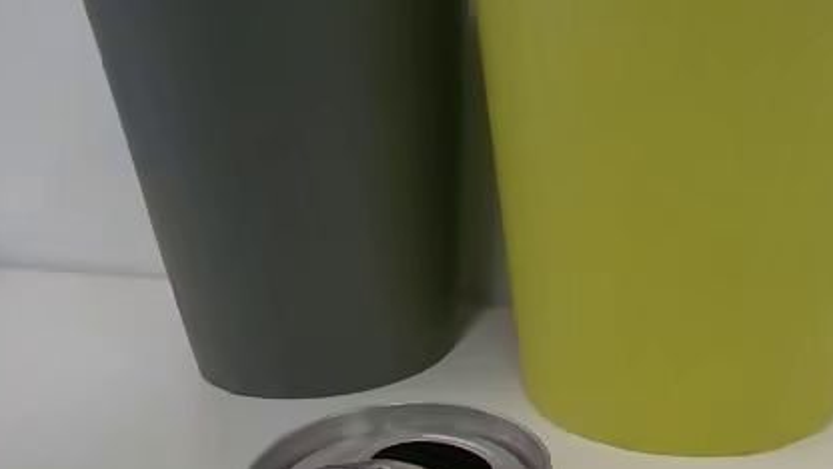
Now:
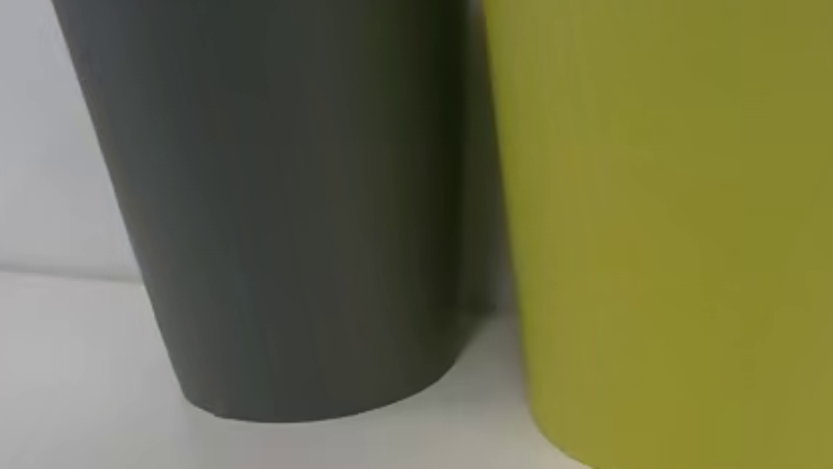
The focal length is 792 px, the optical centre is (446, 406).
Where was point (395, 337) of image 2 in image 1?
[398, 320]
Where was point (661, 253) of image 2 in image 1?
[635, 234]
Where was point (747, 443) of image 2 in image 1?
[717, 410]
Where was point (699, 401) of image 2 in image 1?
[672, 370]
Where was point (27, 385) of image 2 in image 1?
[54, 370]
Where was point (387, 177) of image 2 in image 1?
[390, 171]
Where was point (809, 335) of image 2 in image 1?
[770, 309]
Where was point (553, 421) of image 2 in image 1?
[542, 395]
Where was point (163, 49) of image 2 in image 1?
[188, 55]
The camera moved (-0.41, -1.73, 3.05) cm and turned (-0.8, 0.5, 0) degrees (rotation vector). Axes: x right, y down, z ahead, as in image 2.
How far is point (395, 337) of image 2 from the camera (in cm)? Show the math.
Match in image 1: (398, 320)
Lens distortion: small
With the camera's turn undone = (398, 320) rotated by (0.8, -0.5, 0) degrees = (391, 309)
Parallax in y = 309 - 337 = -28 px
Pixels from centre = 309 - 406 = -97 px
Depth = (focal length * move down - pixels from centre * move ahead) / parallax = (792 * (-1.73) - (-97) * 3.05) / (-28) = (-1370.16 - (-295.85)) / (-28) = -1074.31 / (-28) = 38.4 cm
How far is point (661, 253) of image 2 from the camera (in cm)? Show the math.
Match in image 1: (635, 234)
Lens distortion: small
With the camera's turn undone = (635, 234) rotated by (0.8, -0.5, 0) degrees = (628, 223)
Parallax in x = 628 - 661 = -33 px
Pixels from centre = 628 - 446 = 182 px
Depth = (focal length * move right - pixels from centre * move ahead) / parallax = (792 * (-0.41) - 182 * 3.05) / (-33) = (-324.72 - 555.1) / (-33) = -879.82 / (-33) = 26.7 cm
